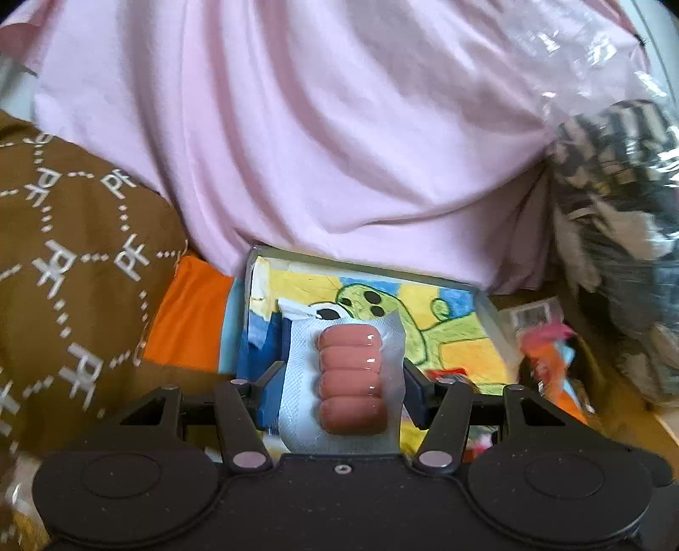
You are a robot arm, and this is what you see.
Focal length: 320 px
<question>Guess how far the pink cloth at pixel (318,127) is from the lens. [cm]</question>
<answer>It's roughly 32 centimeters from the lens.</answer>
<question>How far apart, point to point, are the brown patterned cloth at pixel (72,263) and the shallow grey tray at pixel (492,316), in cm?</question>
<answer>They're about 49 centimeters apart.</answer>
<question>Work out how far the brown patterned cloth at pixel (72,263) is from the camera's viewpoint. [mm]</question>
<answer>Depth: 152 millimeters.</answer>
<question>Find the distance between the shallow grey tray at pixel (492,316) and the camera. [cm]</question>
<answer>Estimated at 44 centimeters.</answer>
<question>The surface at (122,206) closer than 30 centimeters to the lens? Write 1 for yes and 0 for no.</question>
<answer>1</answer>
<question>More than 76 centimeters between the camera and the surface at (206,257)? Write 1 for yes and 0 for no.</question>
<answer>0</answer>
